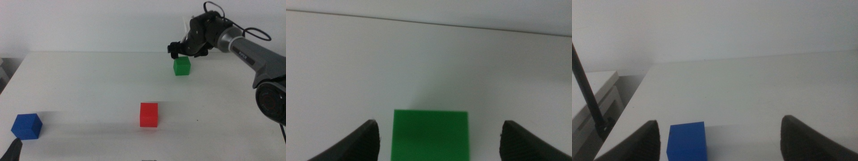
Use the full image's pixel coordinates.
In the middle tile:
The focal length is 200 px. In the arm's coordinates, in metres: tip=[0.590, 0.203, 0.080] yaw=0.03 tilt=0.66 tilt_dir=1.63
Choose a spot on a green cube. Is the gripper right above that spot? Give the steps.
Green cube: pixel (430, 135)
Going straight down, the gripper lands at: (438, 136)
Offset right in the image ≈ -0.006 m
Offset up in the image ≈ 0.000 m
Image right, in the arm's axes = (cos(yaw), sin(yaw)) = (cos(0.03), sin(0.03)) = (1.000, 0.030)
Image up, in the arm's axes = (-sin(yaw), cos(yaw)) = (-0.030, 1.000)
Move = offset right * image right + offset up * image up = -0.006 * (1.000, 0.030) + 0.000 * (-0.030, 1.000) = (-0.006, 0.000) m
Goal = tip + move = (0.590, 0.203) + (-0.006, 0.000) = (0.584, 0.203) m
Distance to move = sqrt((-0.006)^2 + 0.000^2) = 0.006 m
Lined up (within 0.02 m)? 0.006 < 0.02, so yes
